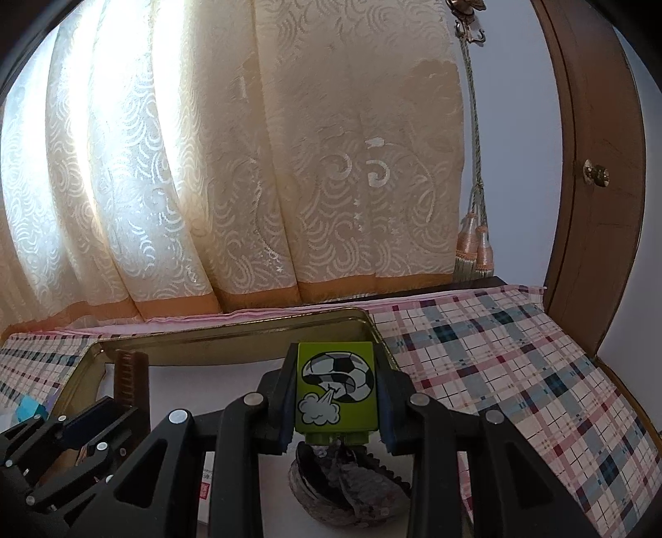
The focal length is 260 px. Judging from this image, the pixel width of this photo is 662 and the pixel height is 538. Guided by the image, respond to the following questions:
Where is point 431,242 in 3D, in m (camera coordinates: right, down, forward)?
(0.118, -0.051, 0.290)

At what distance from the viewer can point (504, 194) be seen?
12.81 inches

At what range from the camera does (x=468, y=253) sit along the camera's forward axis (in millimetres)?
334

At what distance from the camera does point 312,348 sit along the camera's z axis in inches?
4.06

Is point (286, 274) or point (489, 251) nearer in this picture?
point (286, 274)

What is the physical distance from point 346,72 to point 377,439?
0.300 metres

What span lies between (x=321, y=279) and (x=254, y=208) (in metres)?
0.112

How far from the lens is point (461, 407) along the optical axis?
0.163 m

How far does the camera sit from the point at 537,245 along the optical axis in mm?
388

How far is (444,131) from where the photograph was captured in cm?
21.6

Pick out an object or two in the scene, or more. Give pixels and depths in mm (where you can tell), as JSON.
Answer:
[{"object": "comb", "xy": [130, 373]}, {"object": "green block", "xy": [335, 387], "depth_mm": 92}, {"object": "plaid cloth", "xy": [517, 373], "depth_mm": 177}]

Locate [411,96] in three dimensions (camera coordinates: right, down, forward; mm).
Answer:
(77, -187, 194)

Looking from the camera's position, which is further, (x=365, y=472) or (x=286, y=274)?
(x=286, y=274)

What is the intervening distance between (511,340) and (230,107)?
364 mm

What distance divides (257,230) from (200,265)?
0.281ft

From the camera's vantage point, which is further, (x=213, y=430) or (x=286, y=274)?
(x=286, y=274)

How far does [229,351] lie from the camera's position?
20.6cm

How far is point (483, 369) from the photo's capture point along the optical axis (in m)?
0.190
